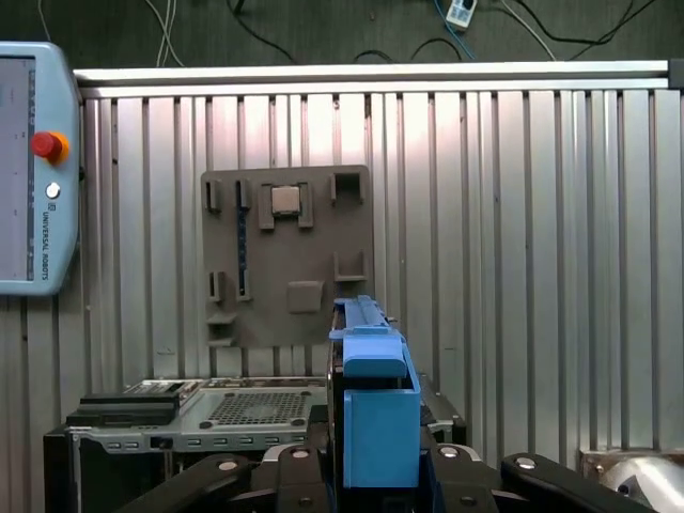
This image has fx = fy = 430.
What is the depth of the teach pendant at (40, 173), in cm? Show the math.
True size ~ 29.5 cm
Endpoints: (40, 43), (40, 296)
Size in the image = 296 - 43 = 253 px
Depth = focal length * true size / size in the image = 430 * 29.5 / 253 = 50.1 cm
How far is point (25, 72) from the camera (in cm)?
49.2
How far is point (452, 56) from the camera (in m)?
1.367
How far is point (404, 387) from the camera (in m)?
0.124
